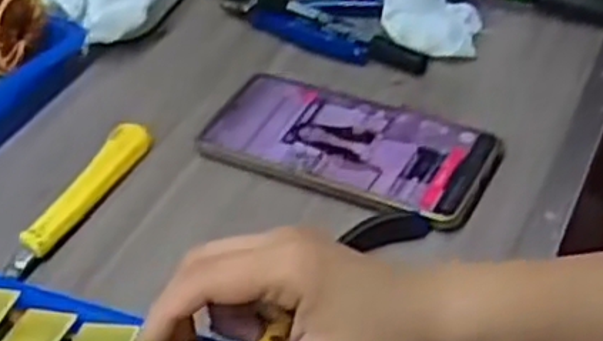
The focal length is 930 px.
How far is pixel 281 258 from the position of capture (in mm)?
372

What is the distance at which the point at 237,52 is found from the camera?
0.637 metres

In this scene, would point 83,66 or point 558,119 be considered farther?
point 83,66

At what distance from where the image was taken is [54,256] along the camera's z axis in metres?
0.498

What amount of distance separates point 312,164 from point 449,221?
3.33 inches

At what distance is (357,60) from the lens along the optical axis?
0.622 m

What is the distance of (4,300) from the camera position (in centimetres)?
39.5

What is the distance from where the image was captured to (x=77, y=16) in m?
0.632

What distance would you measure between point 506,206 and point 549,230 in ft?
0.089

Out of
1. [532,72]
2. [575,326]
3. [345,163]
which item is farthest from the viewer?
[532,72]

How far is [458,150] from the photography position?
539 mm

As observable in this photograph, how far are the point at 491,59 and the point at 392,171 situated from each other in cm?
14.5

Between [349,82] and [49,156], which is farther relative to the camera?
[349,82]

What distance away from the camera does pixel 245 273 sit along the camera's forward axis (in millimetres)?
367

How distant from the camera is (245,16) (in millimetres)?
672

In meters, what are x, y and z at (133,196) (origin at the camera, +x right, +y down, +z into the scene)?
(-0.097, 0.015, 0.536)

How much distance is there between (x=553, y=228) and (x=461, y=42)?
0.173 metres

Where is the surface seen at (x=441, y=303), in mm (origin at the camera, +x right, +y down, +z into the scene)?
(59, 56, 393)

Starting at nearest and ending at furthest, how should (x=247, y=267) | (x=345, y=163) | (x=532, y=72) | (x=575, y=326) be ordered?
(x=247, y=267), (x=575, y=326), (x=345, y=163), (x=532, y=72)

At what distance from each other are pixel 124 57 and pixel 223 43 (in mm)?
69

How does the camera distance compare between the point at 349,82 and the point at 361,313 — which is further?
the point at 349,82

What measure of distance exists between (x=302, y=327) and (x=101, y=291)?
160mm

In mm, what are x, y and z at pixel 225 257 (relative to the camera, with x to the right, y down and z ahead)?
(-30, 35, 372)
